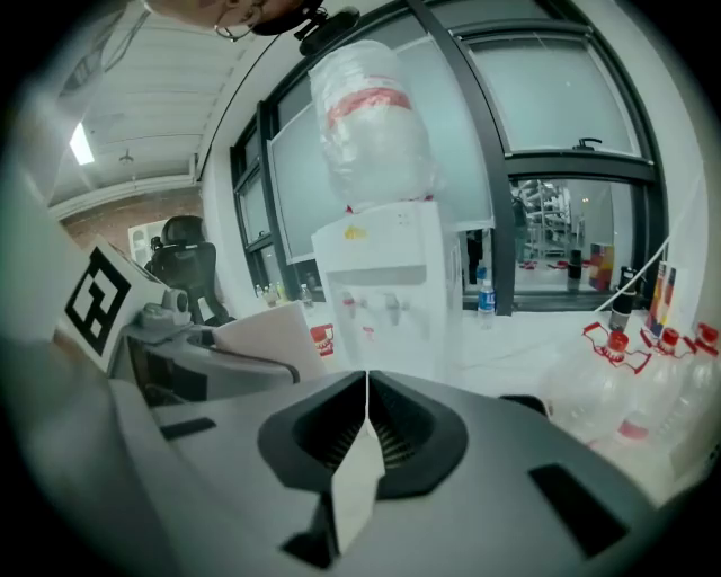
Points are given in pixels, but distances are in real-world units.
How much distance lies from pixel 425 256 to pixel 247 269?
91.06 inches

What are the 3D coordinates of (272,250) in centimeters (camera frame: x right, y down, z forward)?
(-105.4, -42.1, 178.0)

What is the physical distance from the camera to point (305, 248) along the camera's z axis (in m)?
1.352

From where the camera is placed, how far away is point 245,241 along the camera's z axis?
1.887 metres

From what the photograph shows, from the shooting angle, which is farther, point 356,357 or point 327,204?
point 327,204

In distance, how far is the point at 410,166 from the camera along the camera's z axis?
11.76 inches

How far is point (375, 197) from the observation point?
343mm

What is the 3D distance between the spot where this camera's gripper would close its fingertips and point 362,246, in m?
0.239

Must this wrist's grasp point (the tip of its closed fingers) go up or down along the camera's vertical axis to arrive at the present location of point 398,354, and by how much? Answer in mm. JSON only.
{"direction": "down", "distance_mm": 105}

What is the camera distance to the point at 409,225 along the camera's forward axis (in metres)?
0.248

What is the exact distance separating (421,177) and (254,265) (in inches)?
91.03

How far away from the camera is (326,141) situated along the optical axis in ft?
1.073

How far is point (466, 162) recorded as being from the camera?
0.603 m

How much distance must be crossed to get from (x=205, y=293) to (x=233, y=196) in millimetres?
1466

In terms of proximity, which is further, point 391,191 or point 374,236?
point 391,191

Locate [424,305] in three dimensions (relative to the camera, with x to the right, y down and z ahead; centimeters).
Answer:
(11.2, 3.5, 31.1)

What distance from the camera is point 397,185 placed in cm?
32.1

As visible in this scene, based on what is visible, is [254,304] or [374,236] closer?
[374,236]

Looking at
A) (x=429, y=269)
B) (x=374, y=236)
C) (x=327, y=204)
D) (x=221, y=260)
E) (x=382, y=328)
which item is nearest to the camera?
(x=429, y=269)

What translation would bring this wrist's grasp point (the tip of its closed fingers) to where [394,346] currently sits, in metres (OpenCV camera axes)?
(0.077, 0.085, 0.276)

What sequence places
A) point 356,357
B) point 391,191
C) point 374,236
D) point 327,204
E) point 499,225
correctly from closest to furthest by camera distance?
point 374,236 → point 391,191 → point 356,357 → point 499,225 → point 327,204

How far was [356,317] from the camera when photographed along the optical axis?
42.7 cm

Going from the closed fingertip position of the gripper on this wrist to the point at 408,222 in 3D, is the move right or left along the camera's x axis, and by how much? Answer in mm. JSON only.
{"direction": "right", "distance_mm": 74}

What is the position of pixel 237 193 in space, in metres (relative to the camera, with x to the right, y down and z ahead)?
(-1.626, -1.205, 1.712)

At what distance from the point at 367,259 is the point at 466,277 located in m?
0.904

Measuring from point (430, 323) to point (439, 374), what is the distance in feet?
0.386

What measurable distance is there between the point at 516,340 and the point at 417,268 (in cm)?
57.6
